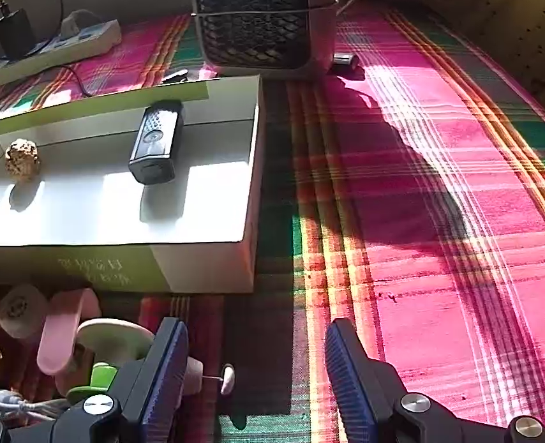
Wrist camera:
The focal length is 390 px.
> Length of the straight line joining the point at <276, 293> and the walnut at <23, 158>? Report lengths in m. Leave out the unit.
0.205
> What distance is the point at <104, 304> from the camera at? Report lengths in m. Leave out the unit.
0.174
> Ranking the walnut at <23, 158> and the point at <282, 72> by distance from the camera, which comes out farther?
point at <282, 72>
> Okay, the point at <227, 83> versus the point at <276, 293>: which one's closer to the camera?
point at <276, 293>
> Can you tell how far the point at <251, 313> is from the camera? Report lengths in m. Leave out the unit.
0.167
